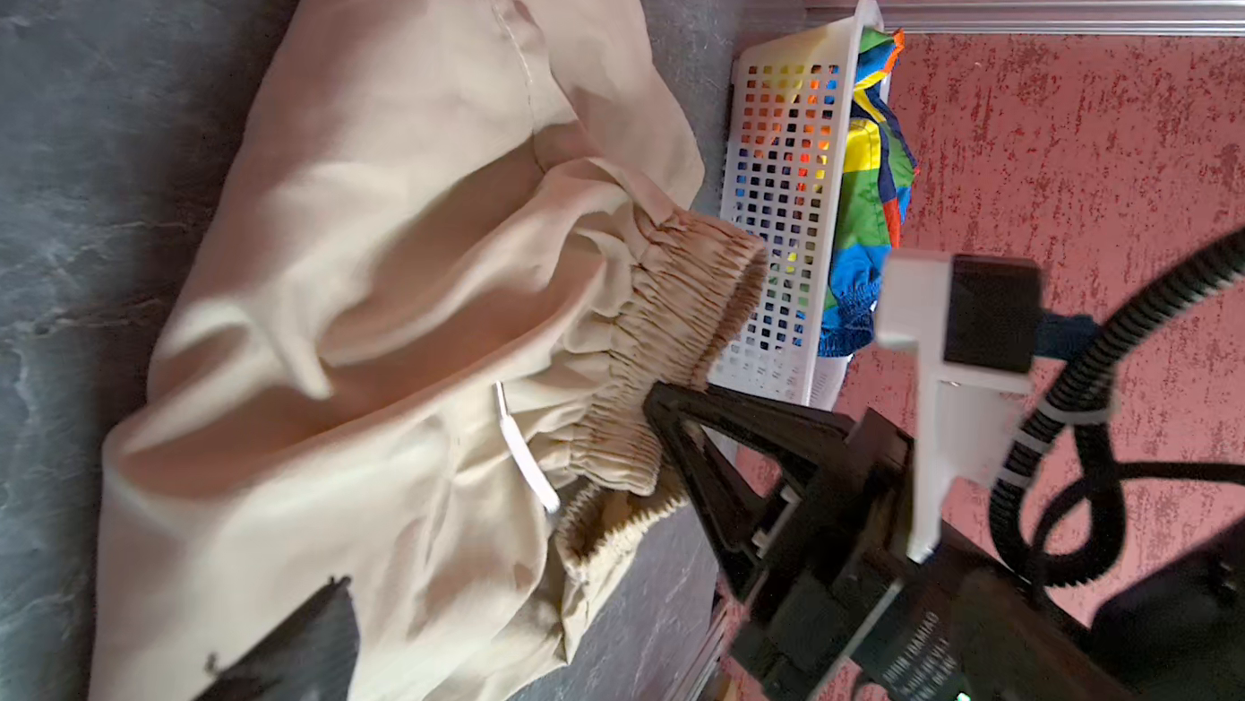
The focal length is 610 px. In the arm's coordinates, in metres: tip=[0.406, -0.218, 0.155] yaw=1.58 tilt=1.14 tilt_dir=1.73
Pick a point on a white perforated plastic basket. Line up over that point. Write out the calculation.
White perforated plastic basket: pixel (791, 74)
Where the gripper would land: (182, 425)
Offset right in the image ~ 0.427 m
Offset up in the image ~ 0.058 m
Image right, in the arm's axes = (cos(yaw), sin(yaw)) = (cos(1.58), sin(1.58)) = (-0.009, 1.000)
Image up, in the arm's axes = (-sin(yaw), cos(yaw)) = (-1.000, -0.009)
Move = offset right * image right + offset up * image up = 0.427 * (-0.009, 1.000) + 0.058 * (-1.000, -0.009) = (-0.062, 0.426) m
Goal = tip + move = (0.406, -0.218) + (-0.062, 0.426) = (0.344, 0.208) m
Length of the move = sqrt((-0.062)**2 + 0.426**2) = 0.430 m
Lined up before the move (within 0.02 m)? 0.430 >= 0.02, so no
